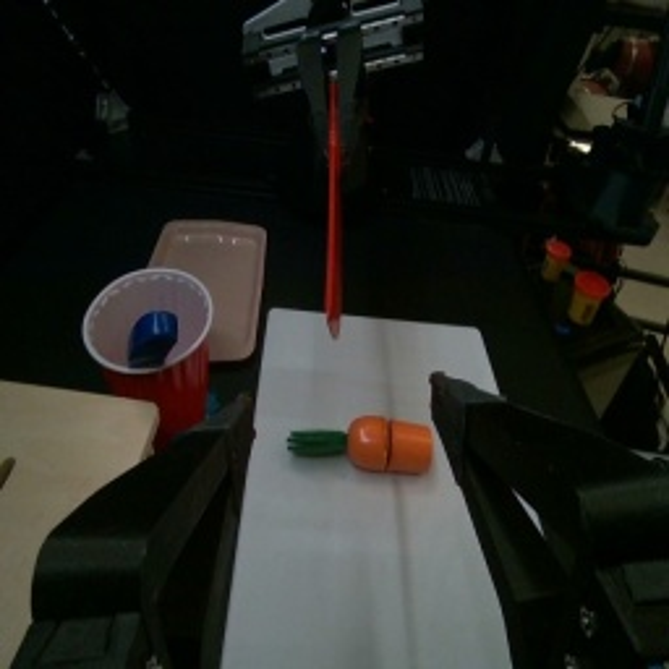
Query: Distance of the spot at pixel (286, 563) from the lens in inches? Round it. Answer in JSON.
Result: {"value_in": 14}
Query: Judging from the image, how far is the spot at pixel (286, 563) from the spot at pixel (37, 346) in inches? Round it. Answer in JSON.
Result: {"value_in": 15}
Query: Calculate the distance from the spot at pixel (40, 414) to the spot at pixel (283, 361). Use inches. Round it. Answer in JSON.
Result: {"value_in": 11}
